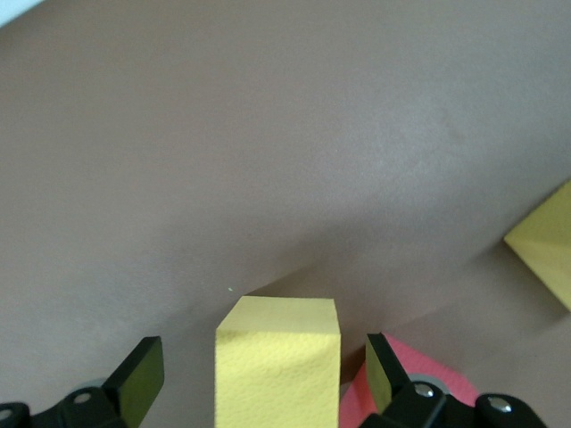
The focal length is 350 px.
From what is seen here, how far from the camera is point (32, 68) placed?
9.26 inches

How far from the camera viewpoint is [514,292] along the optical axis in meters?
0.21

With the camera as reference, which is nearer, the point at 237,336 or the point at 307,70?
the point at 237,336

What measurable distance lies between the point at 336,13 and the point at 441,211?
14.1cm

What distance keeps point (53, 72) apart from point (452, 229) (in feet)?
0.94

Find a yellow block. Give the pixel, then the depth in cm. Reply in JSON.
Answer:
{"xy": [278, 360], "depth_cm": 16.7}

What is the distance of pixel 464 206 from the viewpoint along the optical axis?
214 millimetres

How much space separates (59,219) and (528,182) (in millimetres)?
309

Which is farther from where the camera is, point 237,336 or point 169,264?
point 169,264

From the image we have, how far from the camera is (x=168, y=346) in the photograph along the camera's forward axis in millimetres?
233

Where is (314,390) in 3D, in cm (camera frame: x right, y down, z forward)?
(1.3, 8.5, 16.7)

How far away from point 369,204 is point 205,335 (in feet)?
0.45

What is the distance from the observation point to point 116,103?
0.23 m

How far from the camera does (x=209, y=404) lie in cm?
23.1

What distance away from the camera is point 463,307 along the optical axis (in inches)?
8.51

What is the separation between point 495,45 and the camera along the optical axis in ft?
0.69

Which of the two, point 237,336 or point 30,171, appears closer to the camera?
point 237,336

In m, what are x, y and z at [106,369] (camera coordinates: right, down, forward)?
(-0.125, 0.107, 0.237)
